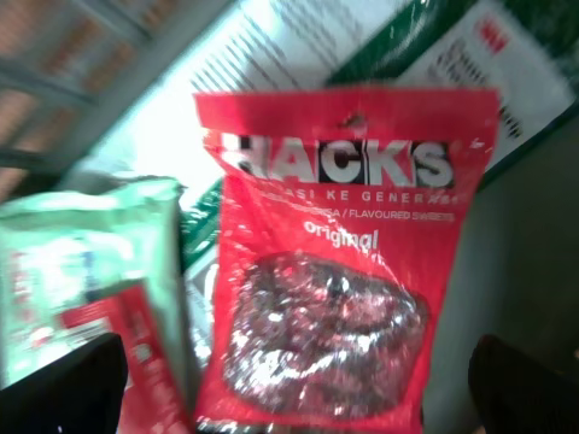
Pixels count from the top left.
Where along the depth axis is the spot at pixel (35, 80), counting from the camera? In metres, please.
Looks like 0.137 m.
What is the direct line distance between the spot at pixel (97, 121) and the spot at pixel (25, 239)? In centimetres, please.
My estimate is 5.8 cm.
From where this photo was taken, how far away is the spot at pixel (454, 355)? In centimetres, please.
Roughly 19.2 cm.
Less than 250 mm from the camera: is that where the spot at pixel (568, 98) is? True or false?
true
